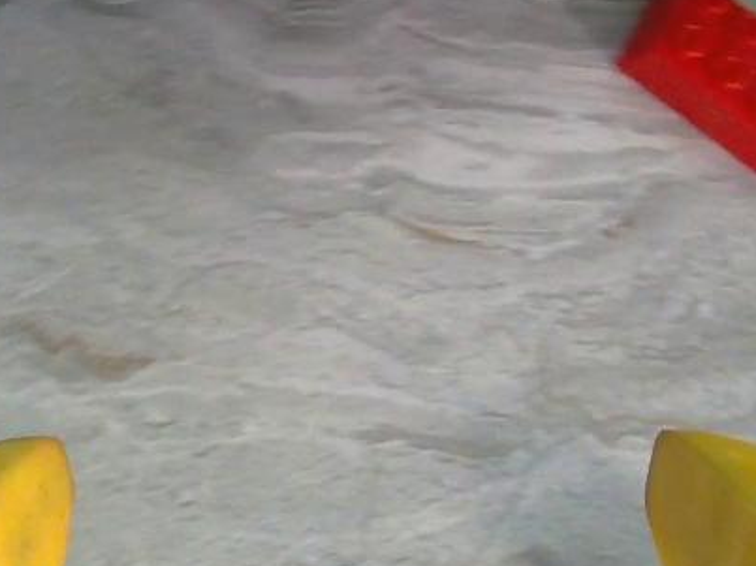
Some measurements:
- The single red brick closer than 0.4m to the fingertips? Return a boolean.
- true
